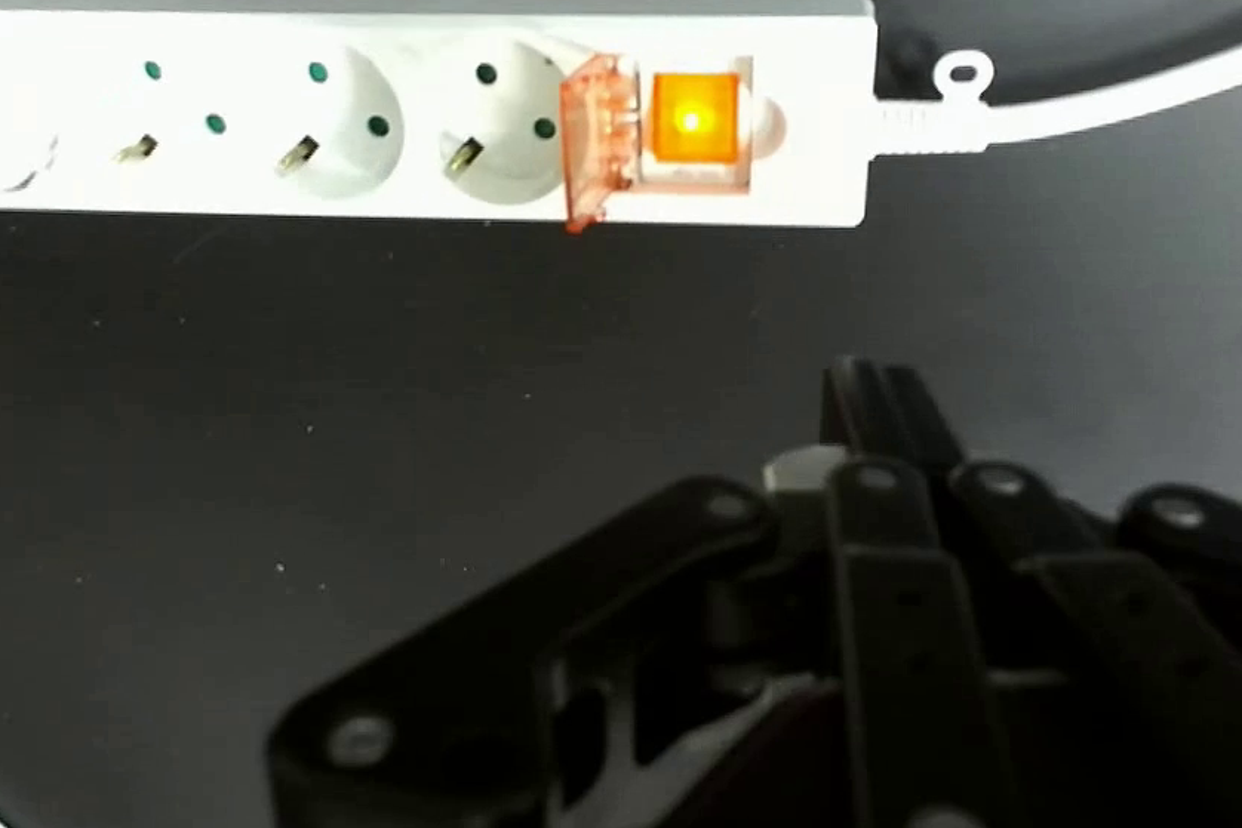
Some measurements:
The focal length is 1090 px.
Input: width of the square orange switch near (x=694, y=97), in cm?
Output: roughly 2 cm
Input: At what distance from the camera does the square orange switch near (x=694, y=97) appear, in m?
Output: Roughly 0.25 m.
